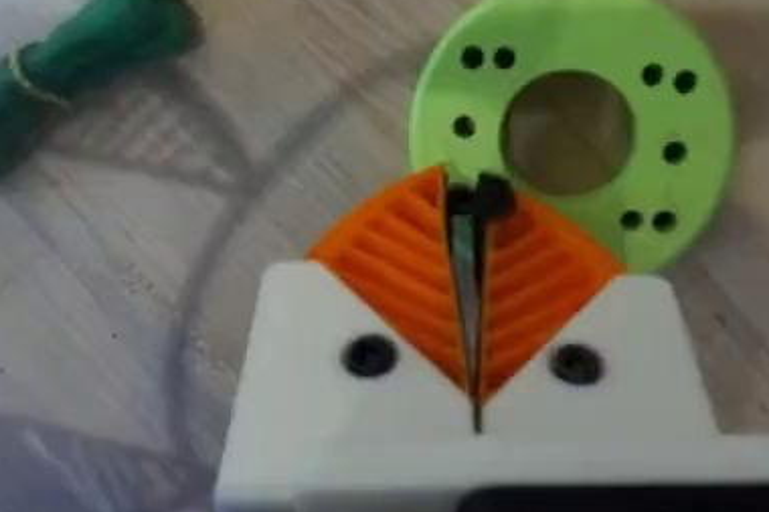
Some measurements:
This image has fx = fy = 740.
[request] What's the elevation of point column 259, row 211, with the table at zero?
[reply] approx. 0.000 m
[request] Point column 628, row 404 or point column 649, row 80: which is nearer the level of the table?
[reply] point column 649, row 80
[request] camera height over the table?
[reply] approx. 0.221 m
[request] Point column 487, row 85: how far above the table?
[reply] approx. 0.055 m
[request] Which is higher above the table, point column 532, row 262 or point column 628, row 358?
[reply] point column 628, row 358
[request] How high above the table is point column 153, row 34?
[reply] approx. 0.016 m
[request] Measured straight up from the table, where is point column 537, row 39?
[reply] approx. 0.056 m
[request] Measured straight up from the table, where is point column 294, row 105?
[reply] approx. 0.000 m
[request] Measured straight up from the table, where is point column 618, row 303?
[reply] approx. 0.098 m
